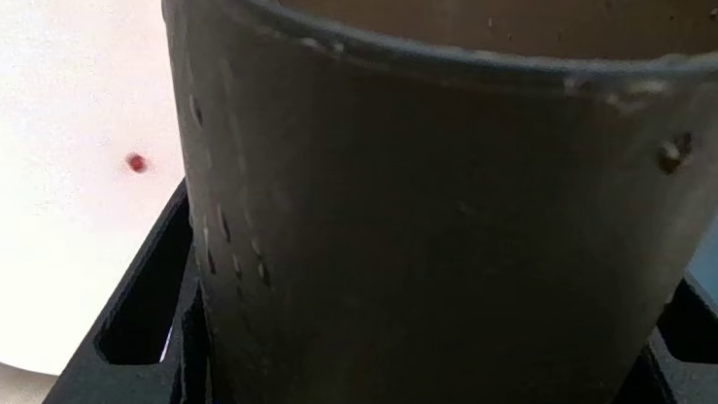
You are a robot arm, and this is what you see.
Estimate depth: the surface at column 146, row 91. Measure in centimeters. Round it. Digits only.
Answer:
21
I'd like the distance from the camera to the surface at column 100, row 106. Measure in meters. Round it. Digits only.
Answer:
0.21
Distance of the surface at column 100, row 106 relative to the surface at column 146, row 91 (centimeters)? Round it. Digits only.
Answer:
2
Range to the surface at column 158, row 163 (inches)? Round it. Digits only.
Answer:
9
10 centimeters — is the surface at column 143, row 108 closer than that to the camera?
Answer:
No.
